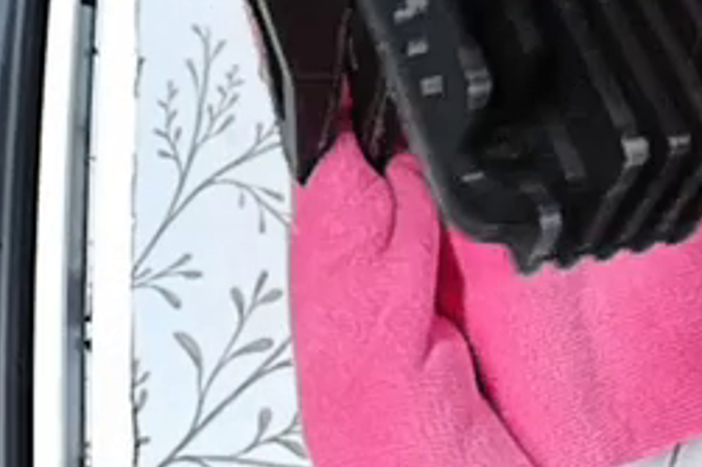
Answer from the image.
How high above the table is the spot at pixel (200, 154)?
Approx. 0.0 cm
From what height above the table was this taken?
Approx. 22.5 cm
